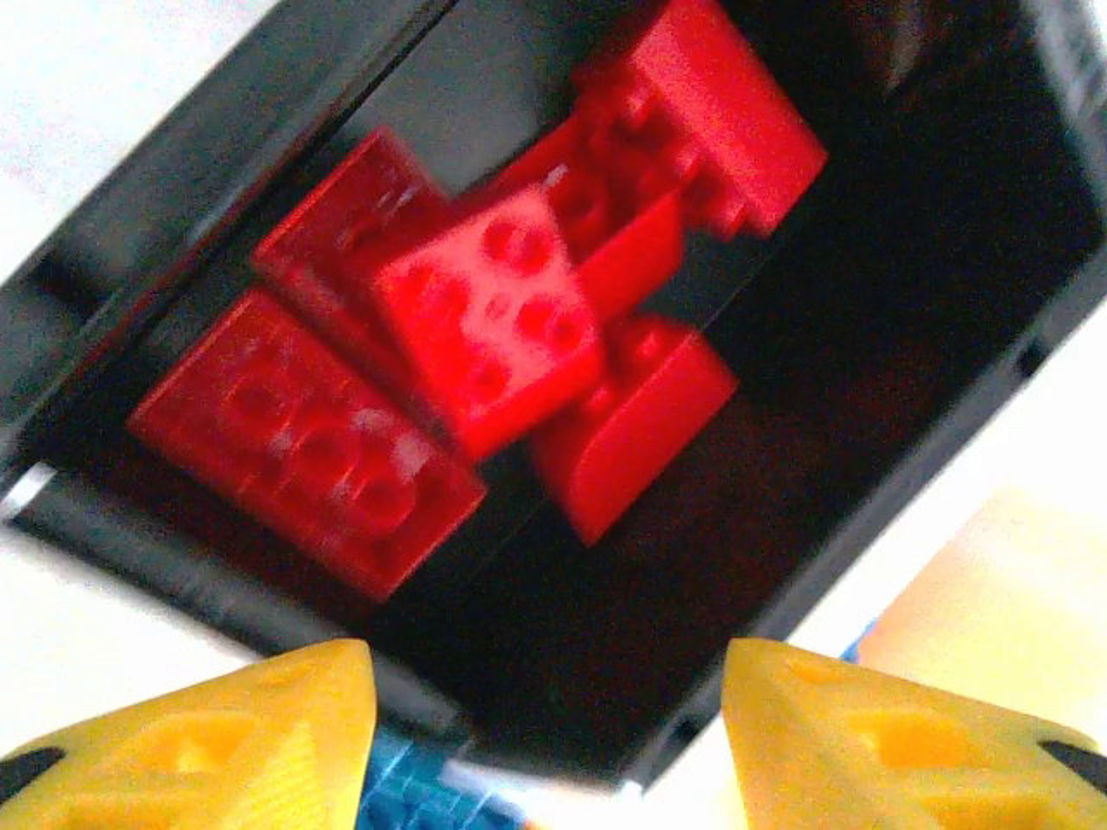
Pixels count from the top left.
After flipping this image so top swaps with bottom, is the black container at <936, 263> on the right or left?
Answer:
Right
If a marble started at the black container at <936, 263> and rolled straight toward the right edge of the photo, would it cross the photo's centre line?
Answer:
No
